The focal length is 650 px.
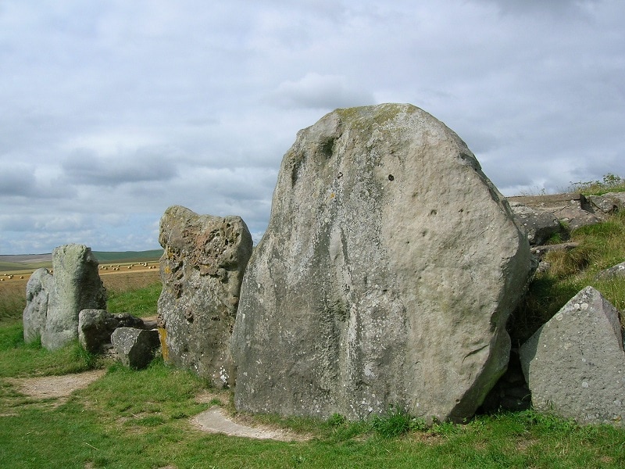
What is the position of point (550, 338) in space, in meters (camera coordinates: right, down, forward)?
(2.98, 1.31, 8.09)

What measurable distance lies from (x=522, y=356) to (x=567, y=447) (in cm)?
148

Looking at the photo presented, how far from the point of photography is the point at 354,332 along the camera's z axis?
29.5ft

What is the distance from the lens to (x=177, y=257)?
13.3 meters

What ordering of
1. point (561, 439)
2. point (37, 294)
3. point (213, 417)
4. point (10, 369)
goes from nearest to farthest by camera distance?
1. point (561, 439)
2. point (213, 417)
3. point (10, 369)
4. point (37, 294)

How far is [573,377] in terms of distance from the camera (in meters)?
7.82

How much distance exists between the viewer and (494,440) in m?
7.58

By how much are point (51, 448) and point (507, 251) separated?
6.81 meters

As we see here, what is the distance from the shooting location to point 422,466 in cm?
712

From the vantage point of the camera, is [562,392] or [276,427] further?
[276,427]

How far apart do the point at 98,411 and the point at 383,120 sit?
691 centimetres

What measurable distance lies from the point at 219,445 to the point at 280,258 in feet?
9.51

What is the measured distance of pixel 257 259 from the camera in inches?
412

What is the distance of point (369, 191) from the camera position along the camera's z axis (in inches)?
358

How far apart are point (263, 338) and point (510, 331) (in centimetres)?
371

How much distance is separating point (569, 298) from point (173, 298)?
7566mm

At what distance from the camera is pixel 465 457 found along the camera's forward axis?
23.7 feet

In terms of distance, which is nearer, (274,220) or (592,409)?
(592,409)

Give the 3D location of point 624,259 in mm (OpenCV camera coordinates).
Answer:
(5542, 451, 11461)

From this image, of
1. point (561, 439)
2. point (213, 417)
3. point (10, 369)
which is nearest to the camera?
point (561, 439)

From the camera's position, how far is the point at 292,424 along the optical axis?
9.32 m

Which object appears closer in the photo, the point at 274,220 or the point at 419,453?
the point at 419,453

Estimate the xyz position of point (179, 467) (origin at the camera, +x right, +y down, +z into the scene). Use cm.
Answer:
(-167, 292, 810)
